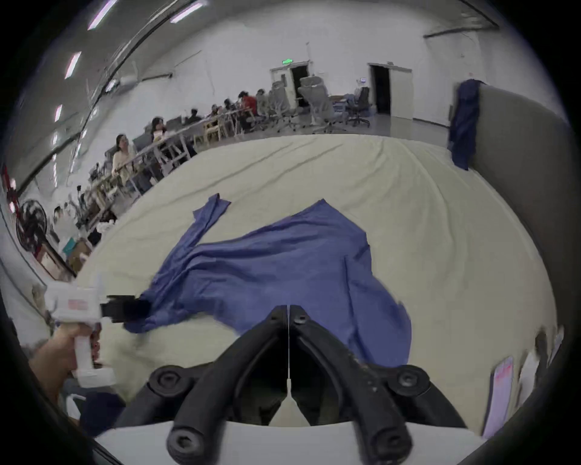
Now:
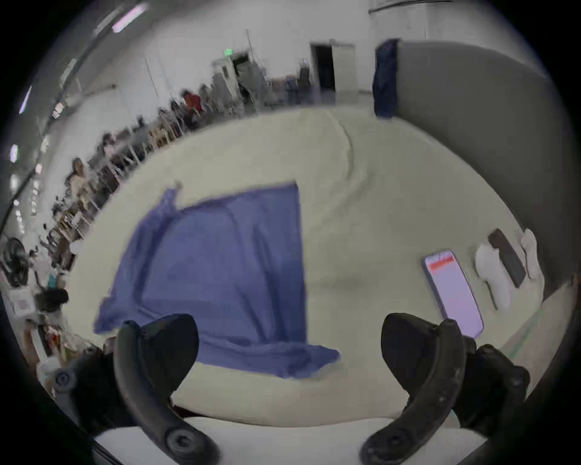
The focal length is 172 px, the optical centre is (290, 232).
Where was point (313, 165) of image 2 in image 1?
[415, 229]
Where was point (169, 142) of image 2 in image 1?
[220, 138]
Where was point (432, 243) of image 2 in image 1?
[503, 347]
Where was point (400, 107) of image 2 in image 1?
[478, 160]
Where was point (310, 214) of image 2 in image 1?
[419, 309]
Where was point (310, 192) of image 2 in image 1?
[417, 274]
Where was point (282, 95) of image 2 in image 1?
[342, 114]
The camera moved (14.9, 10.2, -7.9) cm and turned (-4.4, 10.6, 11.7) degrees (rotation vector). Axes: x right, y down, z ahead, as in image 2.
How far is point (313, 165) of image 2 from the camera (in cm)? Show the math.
In image 1: (415, 229)
Lens distortion: too large to triangulate
Depth by eye ≈ 45.2 cm
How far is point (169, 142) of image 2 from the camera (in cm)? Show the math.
In image 1: (220, 138)
Lens distortion: too large to triangulate
Depth by eye ≈ 377.3 cm
